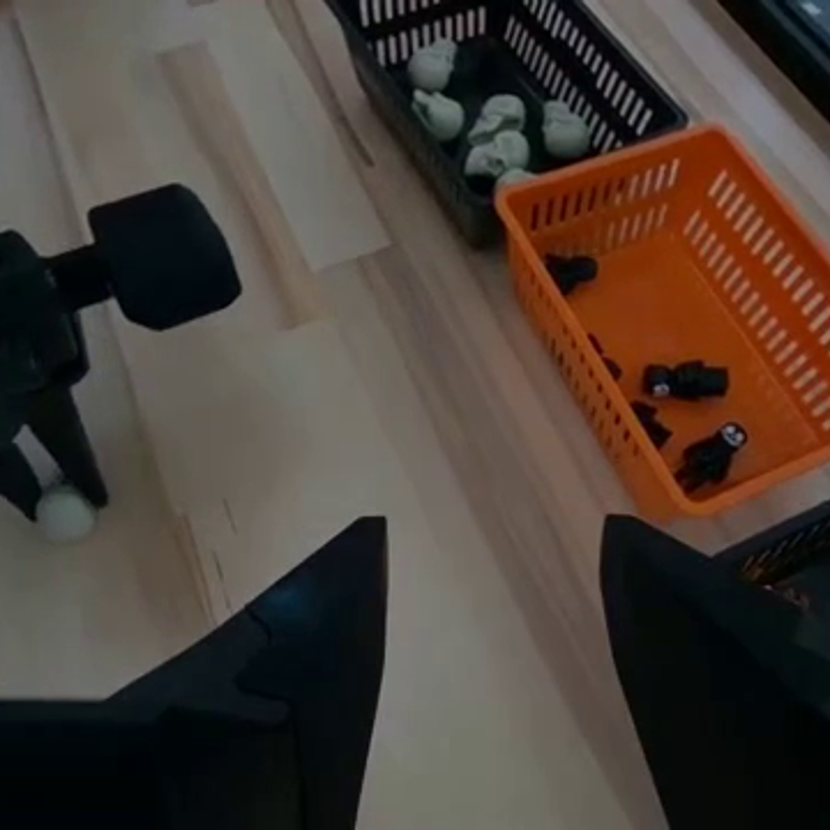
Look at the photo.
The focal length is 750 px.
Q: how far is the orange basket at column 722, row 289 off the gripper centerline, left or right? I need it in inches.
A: right by 5.1 inches
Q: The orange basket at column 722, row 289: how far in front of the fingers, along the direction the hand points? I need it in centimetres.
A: 25.2 centimetres
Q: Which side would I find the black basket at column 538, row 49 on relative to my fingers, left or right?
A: right
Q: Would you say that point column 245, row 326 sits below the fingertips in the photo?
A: no
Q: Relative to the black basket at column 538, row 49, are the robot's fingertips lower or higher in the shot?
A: lower
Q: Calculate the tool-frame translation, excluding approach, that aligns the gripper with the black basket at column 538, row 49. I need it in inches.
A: right by 2.1 inches, then up by 4.0 inches
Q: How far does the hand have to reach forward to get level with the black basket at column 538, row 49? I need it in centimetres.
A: 34.8 centimetres
